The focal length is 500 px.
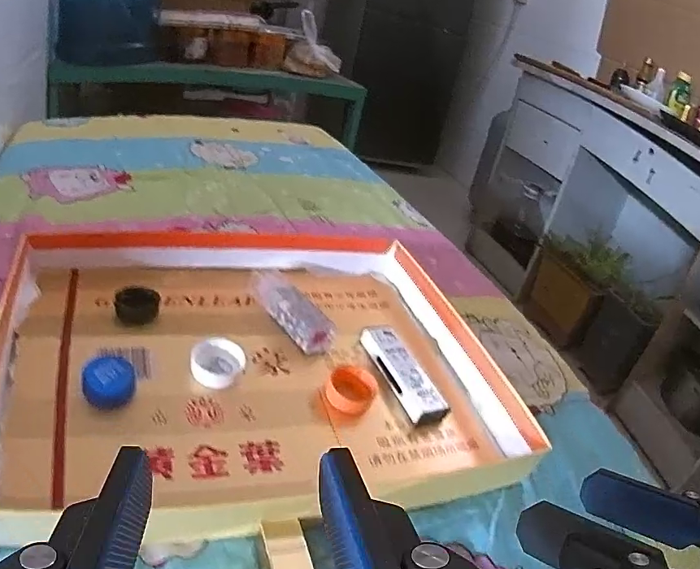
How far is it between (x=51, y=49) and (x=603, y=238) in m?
1.71

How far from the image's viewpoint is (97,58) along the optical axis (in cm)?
101.1

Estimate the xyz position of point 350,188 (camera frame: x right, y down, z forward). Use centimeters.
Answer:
(0.2, -11.9, 61.8)

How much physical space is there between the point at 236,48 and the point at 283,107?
1.13 meters

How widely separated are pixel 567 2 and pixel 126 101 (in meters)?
1.95

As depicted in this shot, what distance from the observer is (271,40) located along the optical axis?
47.79 inches

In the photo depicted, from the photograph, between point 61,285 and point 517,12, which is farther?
point 517,12

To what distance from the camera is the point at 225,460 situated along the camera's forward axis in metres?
0.24

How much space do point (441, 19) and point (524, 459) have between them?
237.4 centimetres

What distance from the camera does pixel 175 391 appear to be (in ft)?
0.85

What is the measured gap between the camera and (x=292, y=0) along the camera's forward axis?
219.2 cm

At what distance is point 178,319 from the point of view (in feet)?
1.03

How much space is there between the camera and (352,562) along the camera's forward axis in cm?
8.2

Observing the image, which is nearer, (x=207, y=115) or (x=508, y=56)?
(x=207, y=115)

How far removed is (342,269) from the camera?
1.382 ft

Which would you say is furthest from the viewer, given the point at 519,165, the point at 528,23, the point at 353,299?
the point at 528,23

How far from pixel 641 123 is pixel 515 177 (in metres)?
0.61

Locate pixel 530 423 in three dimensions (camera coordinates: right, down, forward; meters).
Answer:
(0.112, 0.080, 0.282)

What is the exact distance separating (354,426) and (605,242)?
154.0 cm

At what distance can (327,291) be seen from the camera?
0.40 m

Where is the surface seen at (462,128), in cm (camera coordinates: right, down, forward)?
(61.7, -82.1, 252.8)

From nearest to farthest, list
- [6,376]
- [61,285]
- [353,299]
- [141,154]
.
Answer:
[6,376], [61,285], [353,299], [141,154]

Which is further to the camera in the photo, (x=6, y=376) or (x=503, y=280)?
(x=503, y=280)
